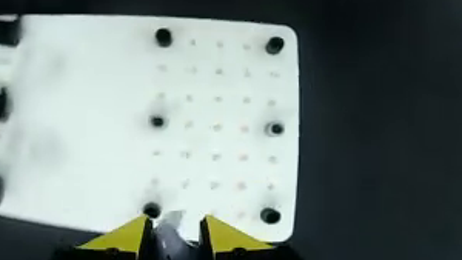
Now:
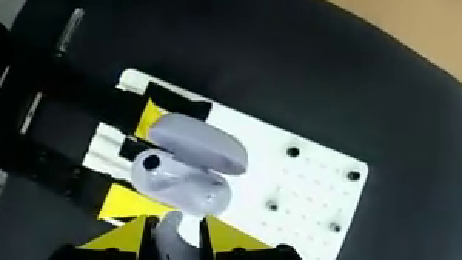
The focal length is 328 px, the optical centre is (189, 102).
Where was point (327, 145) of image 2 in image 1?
[218, 18]
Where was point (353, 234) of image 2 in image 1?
[308, 131]
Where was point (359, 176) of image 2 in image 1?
[283, 43]
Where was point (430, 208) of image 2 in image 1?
[414, 69]
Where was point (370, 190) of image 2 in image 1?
[308, 62]
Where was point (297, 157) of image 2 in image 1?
[175, 43]
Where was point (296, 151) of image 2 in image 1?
[168, 34]
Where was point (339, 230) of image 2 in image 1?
[282, 130]
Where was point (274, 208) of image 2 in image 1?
[162, 123]
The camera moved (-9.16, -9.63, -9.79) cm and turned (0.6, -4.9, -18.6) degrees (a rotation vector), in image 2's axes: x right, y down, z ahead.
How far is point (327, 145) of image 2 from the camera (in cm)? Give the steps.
In image 1: (218, 18)
Lens distortion: too large to triangulate
Estimated depth: about 34.1 cm
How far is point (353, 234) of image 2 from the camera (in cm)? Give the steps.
In image 1: (308, 131)
Lens distortion: too large to triangulate
Estimated depth: about 32.1 cm
